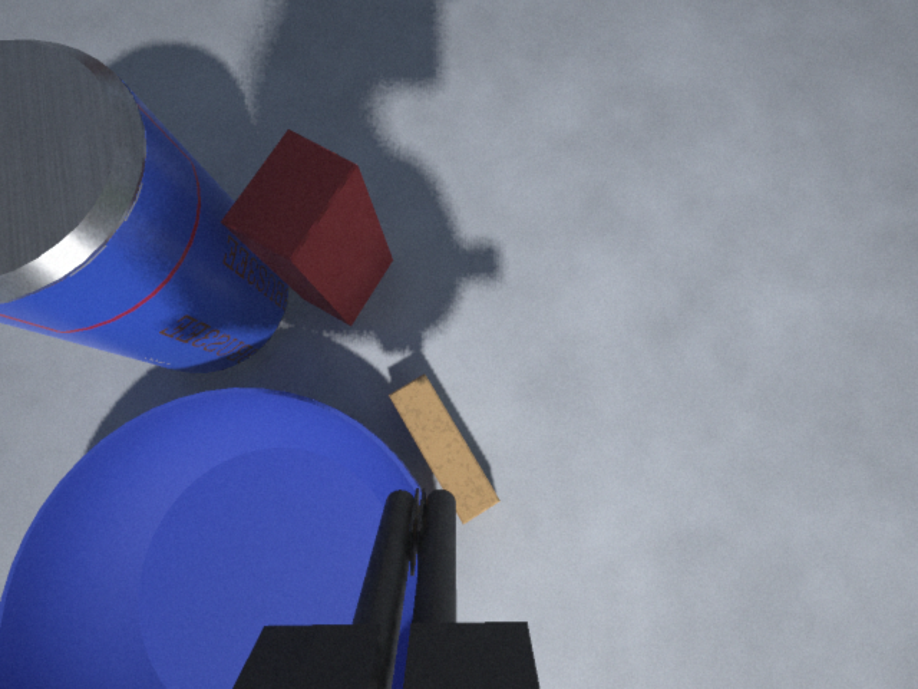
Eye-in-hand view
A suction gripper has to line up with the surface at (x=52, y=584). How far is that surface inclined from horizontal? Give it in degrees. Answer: 74°.
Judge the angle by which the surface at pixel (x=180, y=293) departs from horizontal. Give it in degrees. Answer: 90°.
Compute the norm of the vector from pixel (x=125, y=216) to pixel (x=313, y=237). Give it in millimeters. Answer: 48 mm.
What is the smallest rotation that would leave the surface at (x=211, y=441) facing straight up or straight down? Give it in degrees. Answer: 47°.
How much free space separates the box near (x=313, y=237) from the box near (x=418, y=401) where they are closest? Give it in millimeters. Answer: 39 mm.
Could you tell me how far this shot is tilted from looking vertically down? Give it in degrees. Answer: 12°.
